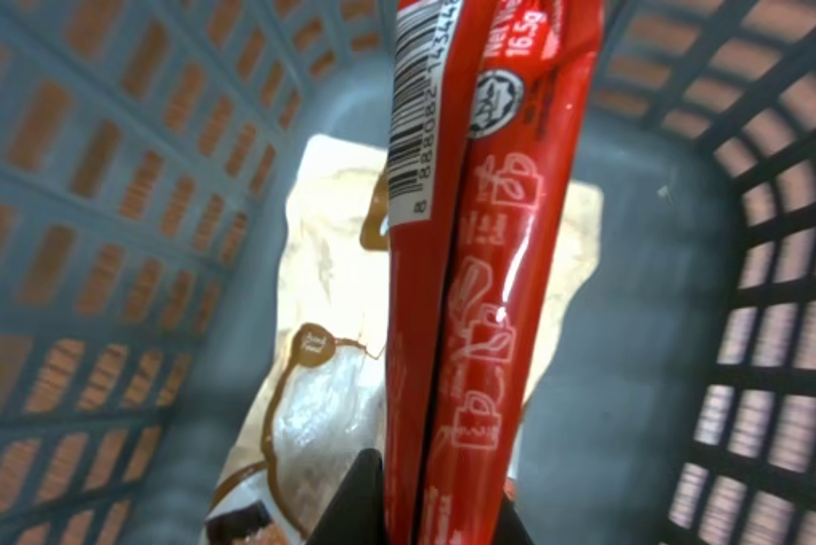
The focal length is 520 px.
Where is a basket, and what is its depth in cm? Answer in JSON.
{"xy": [108, 119], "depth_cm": 16.3}
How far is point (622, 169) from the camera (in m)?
0.274
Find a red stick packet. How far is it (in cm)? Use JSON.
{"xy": [546, 31], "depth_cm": 5.9}
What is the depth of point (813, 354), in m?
0.186
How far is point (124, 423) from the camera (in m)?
0.222
